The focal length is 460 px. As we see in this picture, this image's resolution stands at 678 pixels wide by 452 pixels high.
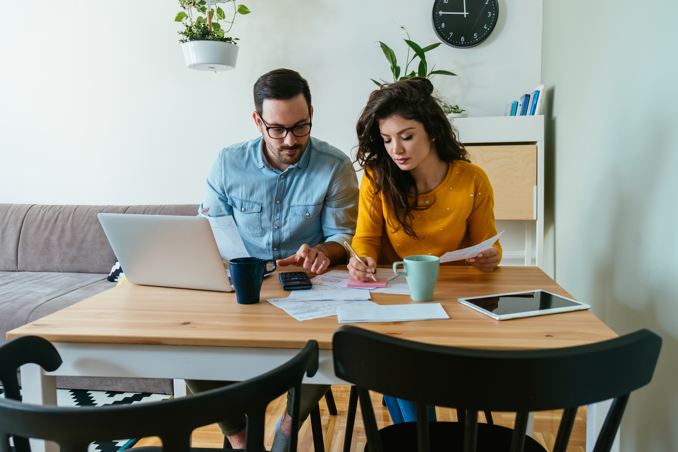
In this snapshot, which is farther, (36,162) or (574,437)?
(36,162)

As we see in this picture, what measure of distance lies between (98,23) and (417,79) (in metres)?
2.50

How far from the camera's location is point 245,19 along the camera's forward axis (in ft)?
9.61

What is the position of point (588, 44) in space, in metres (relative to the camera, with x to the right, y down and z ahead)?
(1.00, -0.73, 1.87)

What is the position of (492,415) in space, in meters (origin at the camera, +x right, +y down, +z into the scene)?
(0.61, 0.75, 1.84)

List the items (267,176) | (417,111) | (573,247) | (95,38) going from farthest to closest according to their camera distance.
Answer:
1. (95,38)
2. (573,247)
3. (267,176)
4. (417,111)

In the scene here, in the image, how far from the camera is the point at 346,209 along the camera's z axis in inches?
68.9

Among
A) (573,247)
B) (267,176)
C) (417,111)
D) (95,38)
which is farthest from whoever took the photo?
(95,38)

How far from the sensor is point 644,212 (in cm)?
132

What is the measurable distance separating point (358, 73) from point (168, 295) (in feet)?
7.09

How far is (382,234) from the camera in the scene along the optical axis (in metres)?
1.63

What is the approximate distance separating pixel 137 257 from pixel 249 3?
2.28 metres

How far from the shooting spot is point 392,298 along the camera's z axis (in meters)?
1.07

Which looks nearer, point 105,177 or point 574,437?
point 574,437

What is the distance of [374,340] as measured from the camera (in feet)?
1.76

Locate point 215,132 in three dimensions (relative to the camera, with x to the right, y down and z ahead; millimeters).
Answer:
(-803, -608, 3031)

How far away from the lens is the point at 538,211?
97.8 inches

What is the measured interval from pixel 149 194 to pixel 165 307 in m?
2.32

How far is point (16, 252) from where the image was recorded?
273 centimetres

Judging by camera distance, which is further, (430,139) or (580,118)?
(580,118)

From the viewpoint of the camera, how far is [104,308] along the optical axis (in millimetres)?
1016

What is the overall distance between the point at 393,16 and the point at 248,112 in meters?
1.08

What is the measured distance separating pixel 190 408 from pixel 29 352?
43cm
